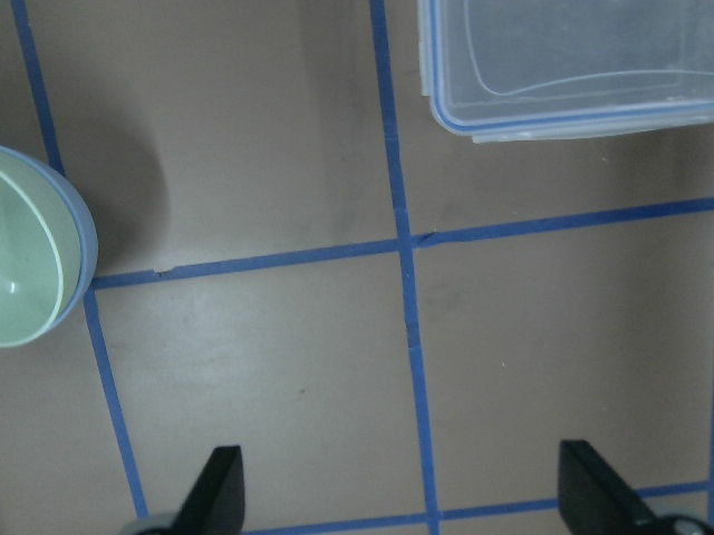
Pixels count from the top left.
**Question:** I need to center on the green bowl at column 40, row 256. Shift left or right?
**Answer:** left

**Question:** Tell me whether the jaws would still fall short of the green bowl once pushed 10 cm along their axis.
**Answer:** yes

**Question:** My camera shows the green bowl; should I move up or down in this frame to point straight at it?
**Answer:** up

